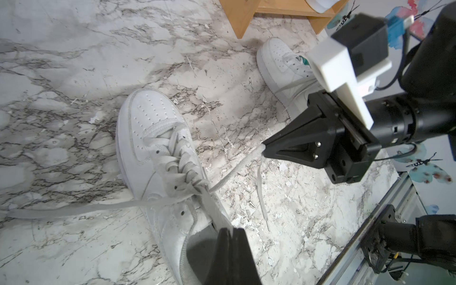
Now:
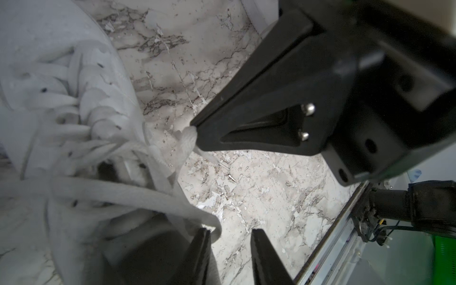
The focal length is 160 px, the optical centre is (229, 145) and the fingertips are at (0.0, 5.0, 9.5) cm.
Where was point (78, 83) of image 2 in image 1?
[175, 148]
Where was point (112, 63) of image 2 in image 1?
[187, 133]
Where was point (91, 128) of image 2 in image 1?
[186, 175]
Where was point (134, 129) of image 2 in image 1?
[201, 172]
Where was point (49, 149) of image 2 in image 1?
[161, 184]
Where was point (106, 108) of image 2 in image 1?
[191, 162]
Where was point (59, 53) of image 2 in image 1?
[164, 131]
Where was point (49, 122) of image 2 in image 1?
[161, 170]
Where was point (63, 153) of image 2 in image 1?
[171, 186]
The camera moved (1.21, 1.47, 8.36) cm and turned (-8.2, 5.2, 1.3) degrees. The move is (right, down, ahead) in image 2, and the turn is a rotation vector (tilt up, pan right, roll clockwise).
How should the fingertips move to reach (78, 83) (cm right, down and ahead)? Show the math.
Match in image 1: (175, 148)
Lens distortion: small
Corrected for the turn = (175, 148) rotated by (8.2, -5.2, -1.3) degrees = (158, 126)
Parallax in x = 158 - 78 = 80 px
Pixels from centre = 158 - 229 = -71 px
Depth = (focal length · move right - pixels from centre · move ahead) / parallax = (160 · 1.21 - (-71) · 8.36) / 80 = (193.6 - (-593.56)) / 80 = 787.16 / 80 = 9.8 cm
Right of the camera ≈ -9.4 cm
Down from the camera ≈ -3.6 cm
From the fingertips = (right, down, depth) - fingertips = (-9.4, -3.6, 9.8) - (0.0, 5.0, 9.5) = (-9.4, -8.6, 0.3) cm
Is that point where the fingertips would close? no
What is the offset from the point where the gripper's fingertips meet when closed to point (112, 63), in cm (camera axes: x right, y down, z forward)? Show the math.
Match in image 1: (187, 133)
Lens distortion: small
Corrected for the turn = (187, 133) rotated by (8.2, -5.2, -1.3) degrees = (169, 110)
Parallax in x = 169 - 112 = 57 px
Pixels from centre = 169 - 229 = -60 px
Depth = (focal length · move right - pixels from centre · move ahead) / parallax = (160 · 1.21 - (-60) · 8.36) / 57 = (193.6 - (-501.6)) / 57 = 695.2 / 57 = 12.2 cm
Right of the camera ≈ -9.0 cm
Down from the camera ≈ -5.9 cm
From the fingertips = (right, down, depth) - fingertips = (-9.0, -5.9, 12.2) - (0.0, 5.0, 9.5) = (-9.0, -10.9, 2.7) cm
Is that point where the fingertips would close? no
